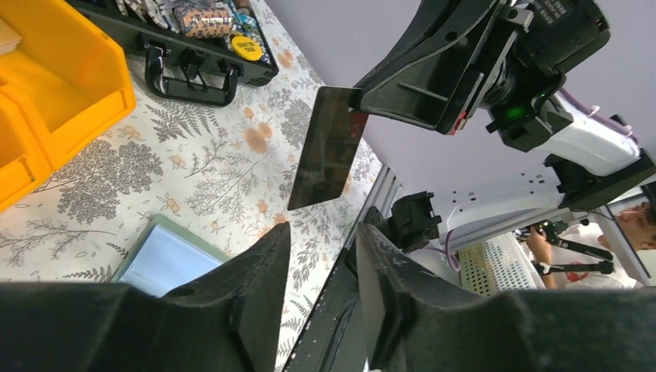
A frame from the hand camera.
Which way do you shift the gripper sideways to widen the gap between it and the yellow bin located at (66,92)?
right
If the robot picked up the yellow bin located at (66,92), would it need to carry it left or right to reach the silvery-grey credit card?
right
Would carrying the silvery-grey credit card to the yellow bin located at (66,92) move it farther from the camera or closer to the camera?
farther
